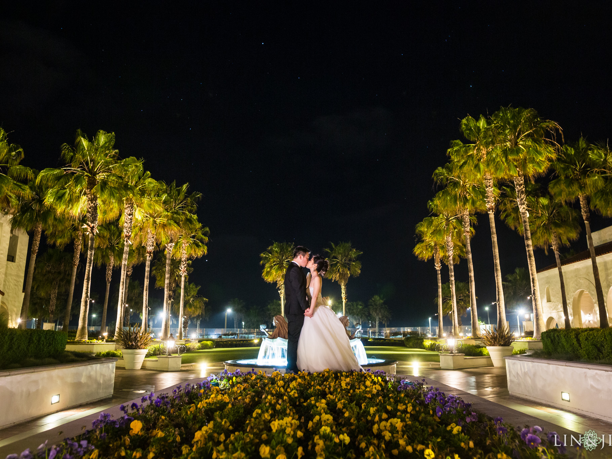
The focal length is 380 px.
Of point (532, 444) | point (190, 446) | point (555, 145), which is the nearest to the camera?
point (532, 444)

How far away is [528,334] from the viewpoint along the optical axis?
47834mm

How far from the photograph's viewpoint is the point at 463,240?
111 feet

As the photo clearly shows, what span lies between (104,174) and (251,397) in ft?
56.8

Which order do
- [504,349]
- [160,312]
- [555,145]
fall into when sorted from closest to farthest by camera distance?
1. [504,349]
2. [555,145]
3. [160,312]

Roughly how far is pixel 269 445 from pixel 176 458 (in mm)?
675

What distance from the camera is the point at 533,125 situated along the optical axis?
731 inches

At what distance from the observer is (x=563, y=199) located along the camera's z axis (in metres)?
20.7

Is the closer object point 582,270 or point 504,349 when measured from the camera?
point 504,349

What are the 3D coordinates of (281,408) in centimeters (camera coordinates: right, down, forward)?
(-25, 181, 383)

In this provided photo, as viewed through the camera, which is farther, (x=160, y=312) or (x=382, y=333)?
(x=382, y=333)

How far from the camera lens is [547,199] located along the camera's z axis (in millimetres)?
24281

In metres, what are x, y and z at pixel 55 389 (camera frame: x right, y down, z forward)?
(-4.68, 3.00, 7.11)

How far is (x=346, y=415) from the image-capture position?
3682 millimetres

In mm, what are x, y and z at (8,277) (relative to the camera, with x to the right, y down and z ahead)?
(-21740, 3527, 27886)

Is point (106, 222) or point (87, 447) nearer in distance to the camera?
point (87, 447)

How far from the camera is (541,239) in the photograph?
26.9m

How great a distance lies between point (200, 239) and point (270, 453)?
34908 mm

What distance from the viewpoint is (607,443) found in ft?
15.3

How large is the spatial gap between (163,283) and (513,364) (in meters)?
43.7

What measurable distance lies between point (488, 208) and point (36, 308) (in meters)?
52.5

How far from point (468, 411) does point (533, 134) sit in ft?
61.2

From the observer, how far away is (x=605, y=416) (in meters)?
6.05
